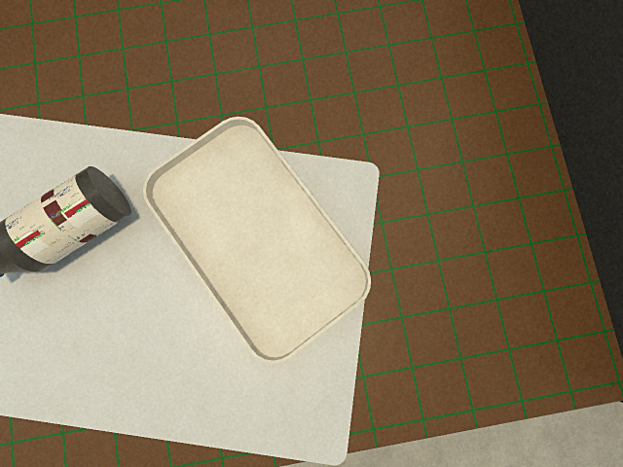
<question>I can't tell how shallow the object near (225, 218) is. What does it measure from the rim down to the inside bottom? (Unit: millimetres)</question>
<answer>17</answer>
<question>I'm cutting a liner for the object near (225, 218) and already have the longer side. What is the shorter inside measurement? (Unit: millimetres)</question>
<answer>160</answer>
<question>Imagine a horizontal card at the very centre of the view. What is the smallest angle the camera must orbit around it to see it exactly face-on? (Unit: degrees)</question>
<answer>8</answer>
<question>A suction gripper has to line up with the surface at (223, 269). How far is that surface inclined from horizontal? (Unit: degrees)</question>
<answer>0</answer>
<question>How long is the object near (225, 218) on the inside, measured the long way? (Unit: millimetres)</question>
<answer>272</answer>
